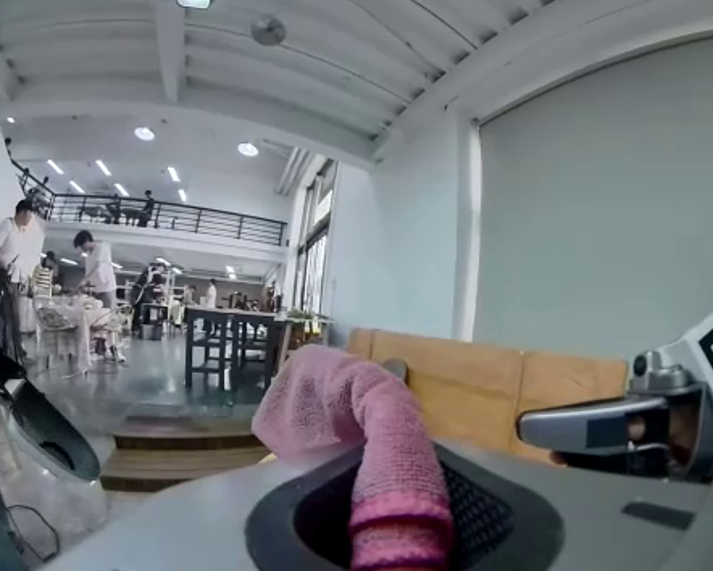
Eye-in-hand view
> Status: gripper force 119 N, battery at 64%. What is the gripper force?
The gripper force is 119 N.
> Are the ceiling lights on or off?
They are on.
> In this picture, how far from the camera is the cloth @ (378, 458)? Round it. Don't use digits.
seven centimetres
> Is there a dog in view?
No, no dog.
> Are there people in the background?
Yes, there are.
